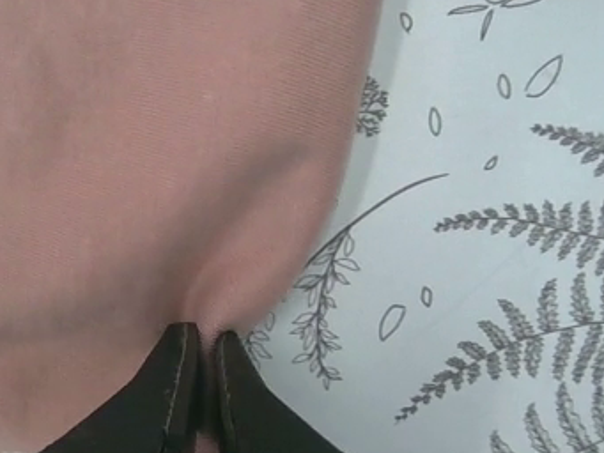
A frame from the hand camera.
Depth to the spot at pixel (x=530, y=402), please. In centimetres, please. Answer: The camera is 15.8 cm from the spot at pixel (x=530, y=402).
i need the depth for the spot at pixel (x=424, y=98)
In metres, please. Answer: 0.151 m or so.
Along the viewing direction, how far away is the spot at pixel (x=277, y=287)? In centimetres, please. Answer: That's 15.0 cm.
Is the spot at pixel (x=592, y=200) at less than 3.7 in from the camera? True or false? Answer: false
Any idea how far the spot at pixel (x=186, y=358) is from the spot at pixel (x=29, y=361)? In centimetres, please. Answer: Just about 5.0 cm.
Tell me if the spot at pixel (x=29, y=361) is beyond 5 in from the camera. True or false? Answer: true
